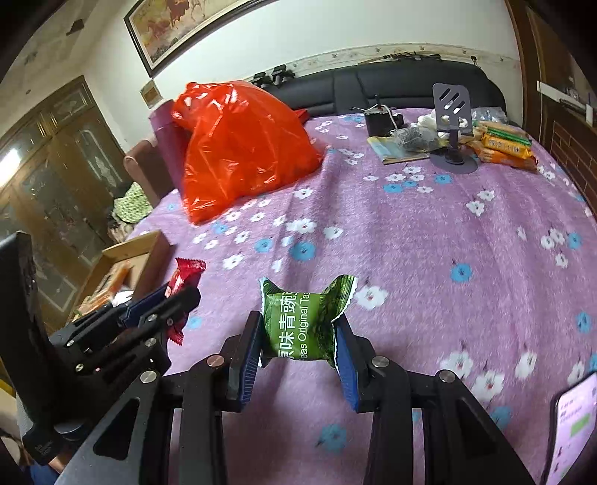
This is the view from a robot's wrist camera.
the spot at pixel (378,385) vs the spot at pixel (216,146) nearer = spot at pixel (378,385)
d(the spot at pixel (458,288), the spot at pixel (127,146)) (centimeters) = 373.6
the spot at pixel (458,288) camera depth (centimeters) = 16.0
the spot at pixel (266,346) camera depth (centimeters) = 10.3
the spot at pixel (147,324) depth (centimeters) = 11.7
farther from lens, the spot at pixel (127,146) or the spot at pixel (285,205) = spot at pixel (127,146)
